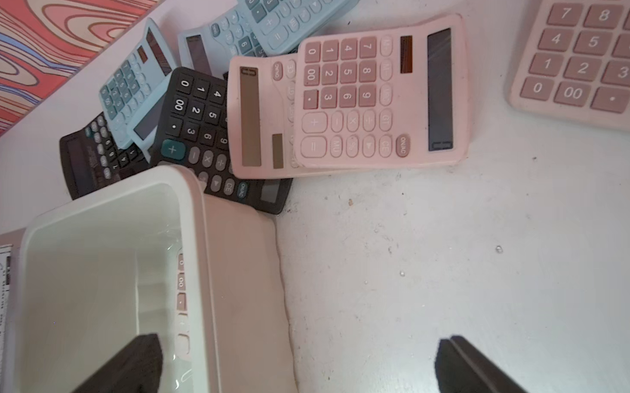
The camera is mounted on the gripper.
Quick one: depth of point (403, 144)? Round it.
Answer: Depth: 10 inches.
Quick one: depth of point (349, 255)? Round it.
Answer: Depth: 11 inches.
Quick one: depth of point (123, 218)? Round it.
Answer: Depth: 10 inches.
